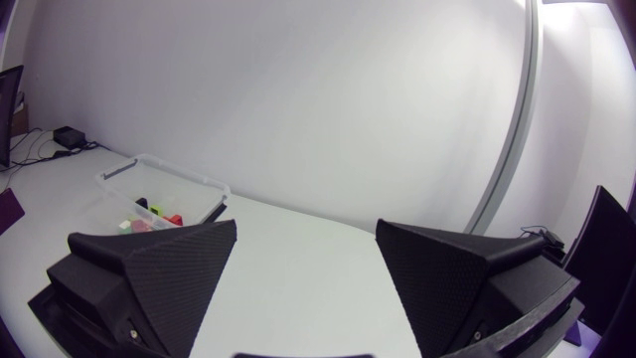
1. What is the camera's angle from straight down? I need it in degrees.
approx. 69 deg
